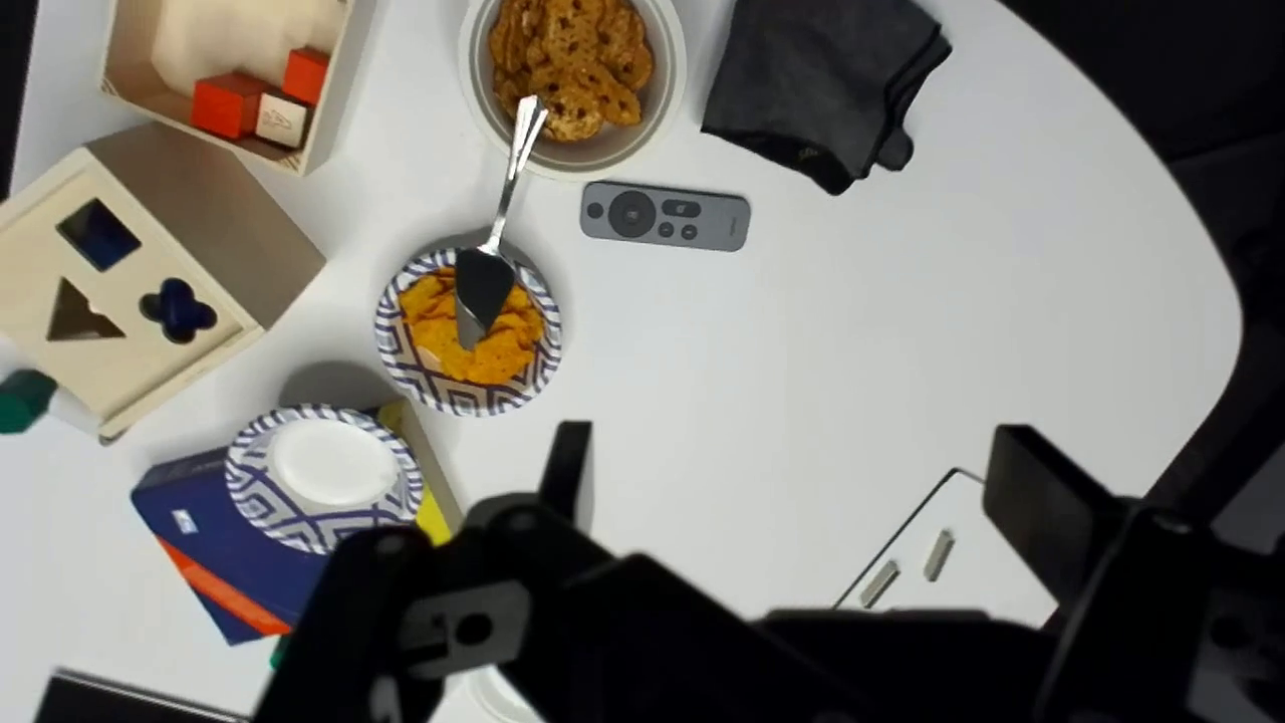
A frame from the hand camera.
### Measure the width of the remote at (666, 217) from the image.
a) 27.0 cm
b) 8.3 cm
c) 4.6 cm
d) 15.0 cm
c)

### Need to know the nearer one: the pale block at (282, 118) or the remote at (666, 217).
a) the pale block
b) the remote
a)

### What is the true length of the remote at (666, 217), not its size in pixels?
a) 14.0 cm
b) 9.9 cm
a)

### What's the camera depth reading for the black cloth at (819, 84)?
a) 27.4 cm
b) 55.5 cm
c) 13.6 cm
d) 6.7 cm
b)

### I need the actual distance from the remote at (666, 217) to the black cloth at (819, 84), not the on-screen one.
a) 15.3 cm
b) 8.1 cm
a)

